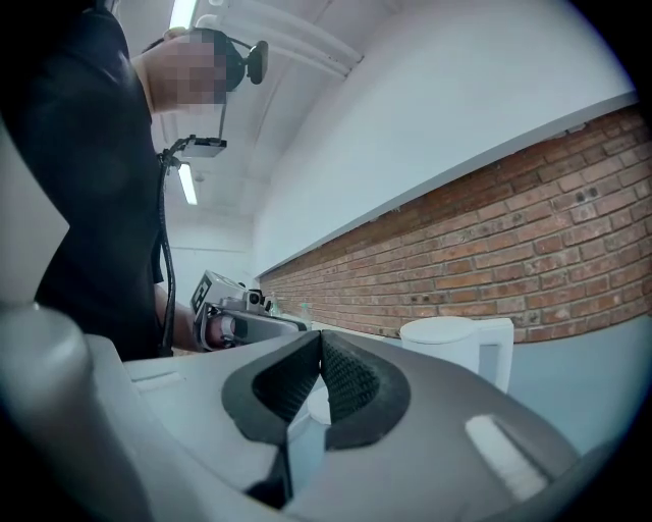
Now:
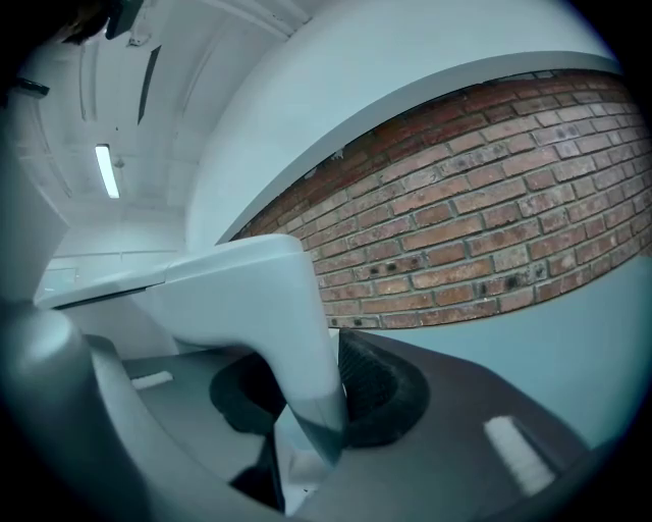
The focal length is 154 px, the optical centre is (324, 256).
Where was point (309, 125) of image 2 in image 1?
[375, 188]
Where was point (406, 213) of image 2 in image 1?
[441, 262]
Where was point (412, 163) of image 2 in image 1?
[449, 225]
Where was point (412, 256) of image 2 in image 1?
[440, 293]
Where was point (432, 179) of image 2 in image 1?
[462, 240]
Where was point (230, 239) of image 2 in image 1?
[303, 254]
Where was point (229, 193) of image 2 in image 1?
[306, 220]
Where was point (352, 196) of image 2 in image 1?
[404, 243]
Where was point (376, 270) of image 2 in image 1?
[415, 299]
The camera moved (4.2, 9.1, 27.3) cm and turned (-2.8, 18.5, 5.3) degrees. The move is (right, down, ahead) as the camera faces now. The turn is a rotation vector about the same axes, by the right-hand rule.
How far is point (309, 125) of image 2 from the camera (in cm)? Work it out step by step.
In image 1: (375, 188)
Lens distortion: too large to triangulate
Estimated depth ~ 46.0 cm
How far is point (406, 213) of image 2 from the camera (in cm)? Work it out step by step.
In image 1: (441, 262)
Lens distortion: too large to triangulate
Estimated depth ~ 42.9 cm
